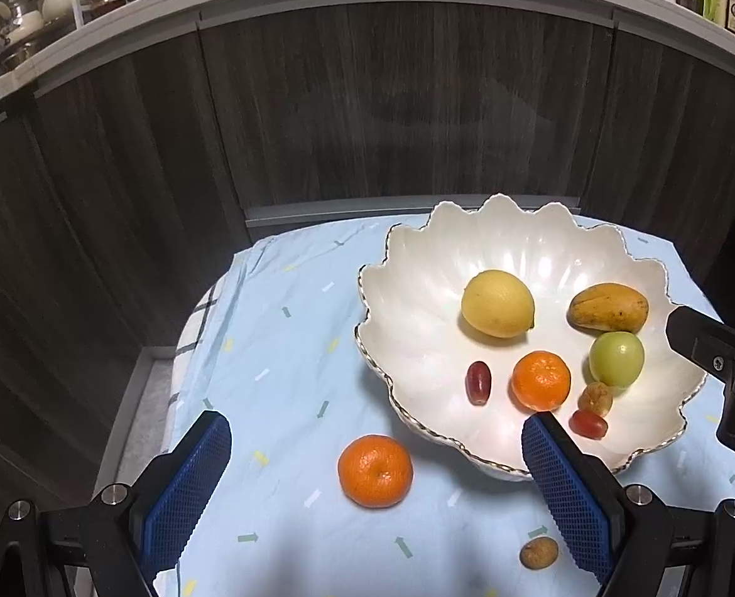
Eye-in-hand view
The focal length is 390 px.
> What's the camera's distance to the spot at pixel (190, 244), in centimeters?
About 66 cm
